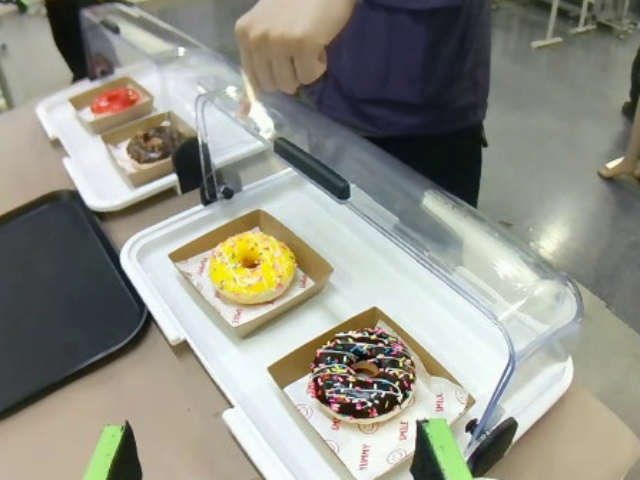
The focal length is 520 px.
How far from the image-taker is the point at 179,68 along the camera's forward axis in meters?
0.622

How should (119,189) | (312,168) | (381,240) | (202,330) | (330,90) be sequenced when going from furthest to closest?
(330,90), (119,189), (381,240), (202,330), (312,168)

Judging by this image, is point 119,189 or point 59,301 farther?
point 119,189

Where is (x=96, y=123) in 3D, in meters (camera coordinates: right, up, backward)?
(-0.386, 0.205, -0.826)

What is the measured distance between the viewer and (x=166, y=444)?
431mm

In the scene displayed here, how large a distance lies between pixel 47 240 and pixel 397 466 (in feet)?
1.754

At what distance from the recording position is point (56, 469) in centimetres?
40.3

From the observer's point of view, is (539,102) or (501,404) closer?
(501,404)

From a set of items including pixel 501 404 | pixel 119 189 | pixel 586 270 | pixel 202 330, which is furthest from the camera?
pixel 586 270

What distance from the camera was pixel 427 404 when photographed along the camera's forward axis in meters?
0.442

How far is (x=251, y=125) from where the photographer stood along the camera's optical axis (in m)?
0.462

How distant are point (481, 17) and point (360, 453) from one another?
1.979 ft

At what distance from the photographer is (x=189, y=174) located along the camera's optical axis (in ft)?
2.313

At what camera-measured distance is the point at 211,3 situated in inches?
67.76

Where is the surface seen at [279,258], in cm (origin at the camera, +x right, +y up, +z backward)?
(-4.3, -2.0, -55.3)

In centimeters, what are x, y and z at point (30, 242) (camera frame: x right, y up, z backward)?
(-40.0, 0.0, -63.9)

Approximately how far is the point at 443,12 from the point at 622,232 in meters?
1.695

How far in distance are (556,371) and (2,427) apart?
22.10 inches

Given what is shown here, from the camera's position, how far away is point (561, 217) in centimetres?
198.6

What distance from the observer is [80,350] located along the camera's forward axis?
0.506m

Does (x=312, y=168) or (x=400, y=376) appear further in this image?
(x=400, y=376)

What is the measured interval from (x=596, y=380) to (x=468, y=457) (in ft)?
3.966

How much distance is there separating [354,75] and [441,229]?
453 millimetres
